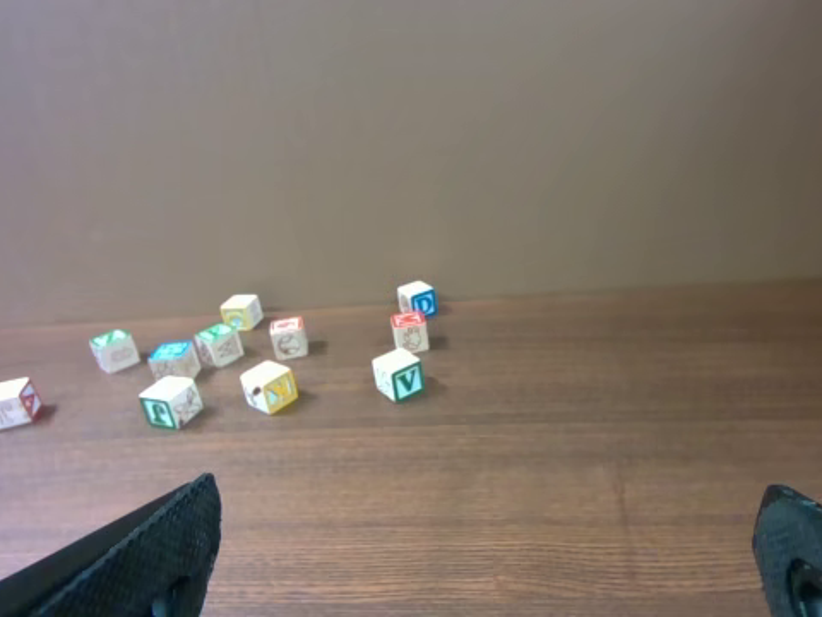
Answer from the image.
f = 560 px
approach-axis distance from fingertips to the cube at (172, 401) (metres) = 0.291
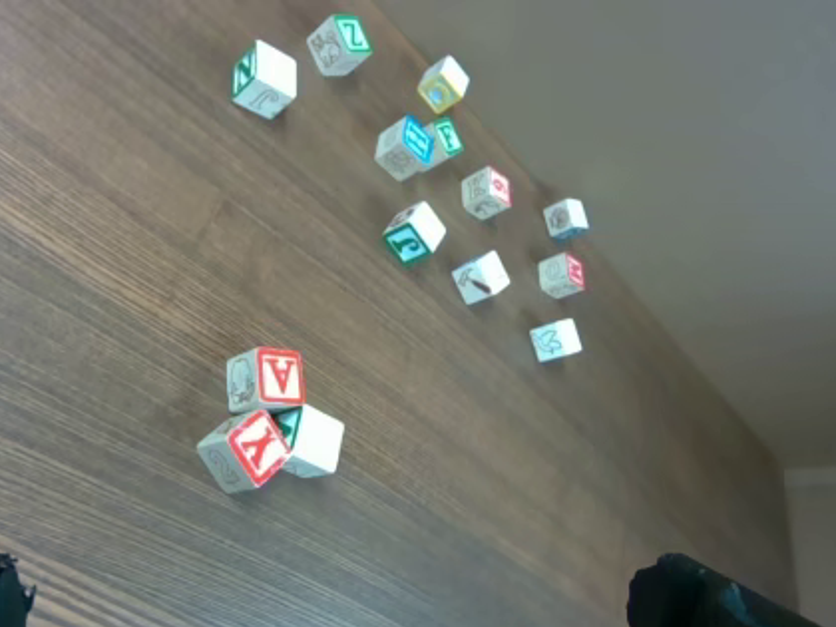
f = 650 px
approach-axis distance from fingertips to the cube at (265, 72) (metres) = 0.357
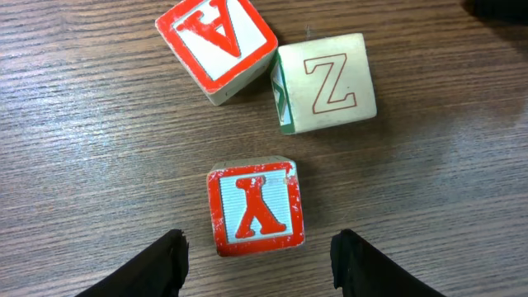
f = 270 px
approach-axis distance from fingertips to the red-printed cube at (215, 31) (metres) = 0.023
